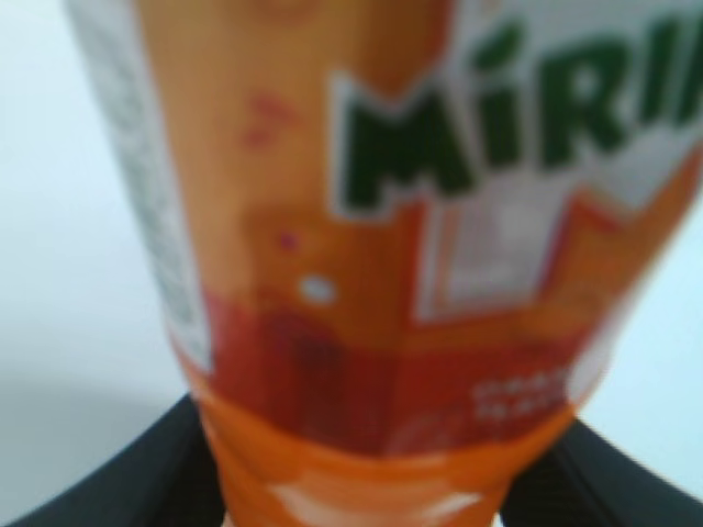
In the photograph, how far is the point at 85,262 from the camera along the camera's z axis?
20.6 cm

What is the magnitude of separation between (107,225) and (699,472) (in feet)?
0.723

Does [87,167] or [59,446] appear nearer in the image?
[59,446]

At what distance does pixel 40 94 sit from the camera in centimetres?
29.5

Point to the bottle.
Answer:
(375,275)

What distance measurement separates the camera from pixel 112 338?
180mm

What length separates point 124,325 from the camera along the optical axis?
0.184 metres

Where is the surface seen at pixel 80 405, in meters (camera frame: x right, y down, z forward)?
(-0.081, 0.048, 0.163)

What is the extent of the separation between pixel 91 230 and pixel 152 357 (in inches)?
2.87

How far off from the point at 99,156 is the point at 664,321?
0.245 metres

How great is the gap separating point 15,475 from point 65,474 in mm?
13

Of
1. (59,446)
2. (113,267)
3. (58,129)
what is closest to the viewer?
(59,446)

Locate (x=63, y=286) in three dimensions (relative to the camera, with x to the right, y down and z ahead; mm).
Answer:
(-104, 15, 197)

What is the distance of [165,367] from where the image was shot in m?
0.172

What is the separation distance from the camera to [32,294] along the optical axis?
0.636 ft

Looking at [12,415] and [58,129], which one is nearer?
[12,415]

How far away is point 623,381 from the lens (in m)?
0.172

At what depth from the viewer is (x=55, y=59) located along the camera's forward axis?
1.061 feet
